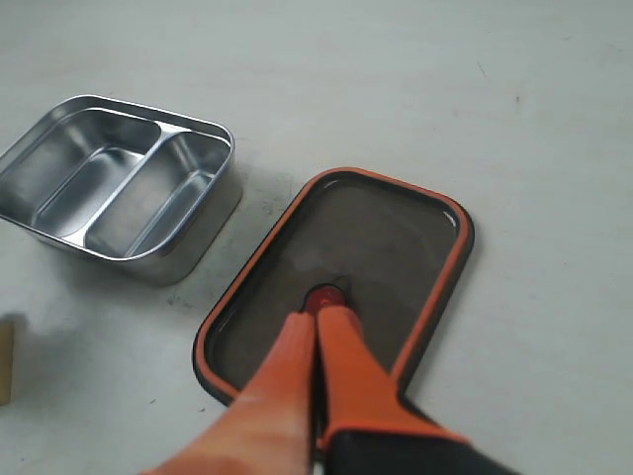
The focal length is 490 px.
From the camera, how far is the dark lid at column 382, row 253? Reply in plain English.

Seen from the camera, the dark lid at column 382, row 253 lies at a depth of 39.2 centimeters.

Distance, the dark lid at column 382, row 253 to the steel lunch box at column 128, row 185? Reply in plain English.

The distance separating the dark lid at column 382, row 253 and the steel lunch box at column 128, row 185 is roughly 22.7 centimeters.

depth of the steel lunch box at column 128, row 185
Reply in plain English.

The range from the camera to the steel lunch box at column 128, row 185 is 42.7 centimeters.

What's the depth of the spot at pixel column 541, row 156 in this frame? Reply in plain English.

The estimated depth of the spot at pixel column 541, row 156 from the camera is 42.6 centimeters.

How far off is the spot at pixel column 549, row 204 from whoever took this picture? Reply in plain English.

The spot at pixel column 549, row 204 sits 39.5 centimeters from the camera.

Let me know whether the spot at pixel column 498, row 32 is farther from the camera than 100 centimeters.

no

